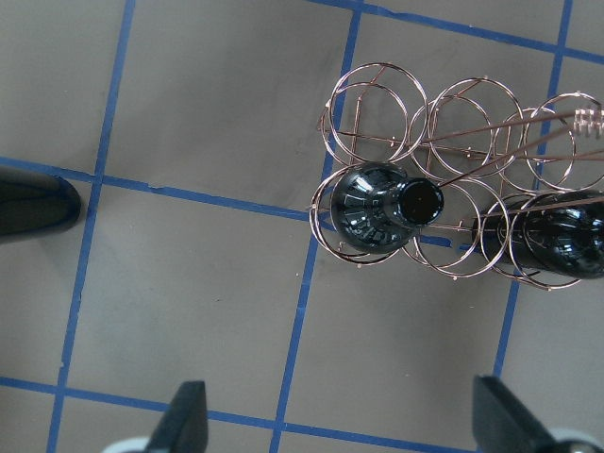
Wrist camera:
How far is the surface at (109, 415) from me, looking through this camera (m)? 0.484 meters
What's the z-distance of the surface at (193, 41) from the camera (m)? 0.473 meters
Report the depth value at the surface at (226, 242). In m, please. 0.483 meters
